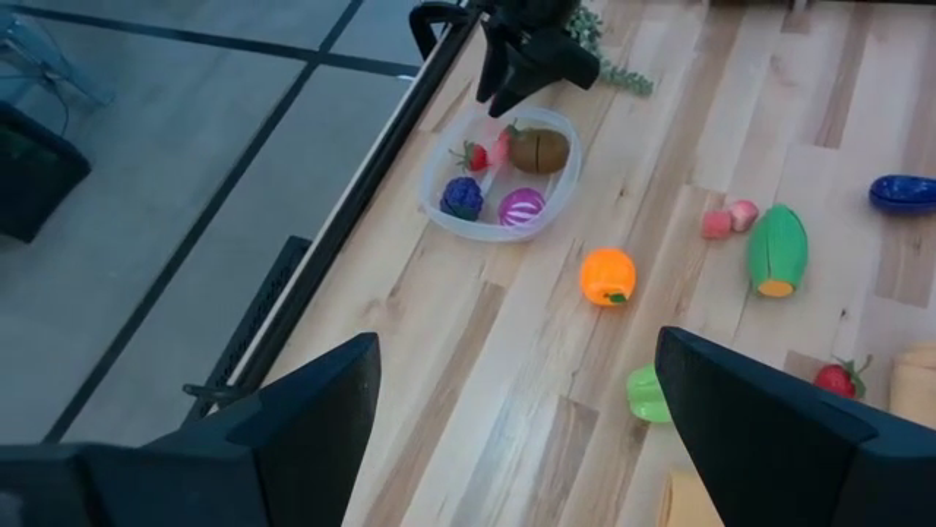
**How broad is the brown kiwi (cm)? Leave out the unit.**
6.5

**Estimate the real-world distance between the red strawberry @ x=837, y=378 and the brown kiwi @ x=537, y=144. [cm] Leave out the unit.**
34.7

**Estimate the distance between the camera and the red strawberry @ x=837, y=378. [cm] Leave out the unit.**
37.5

**Which is the far one, the green ridged fruit @ x=778, y=248 or the brown kiwi?**
brown kiwi

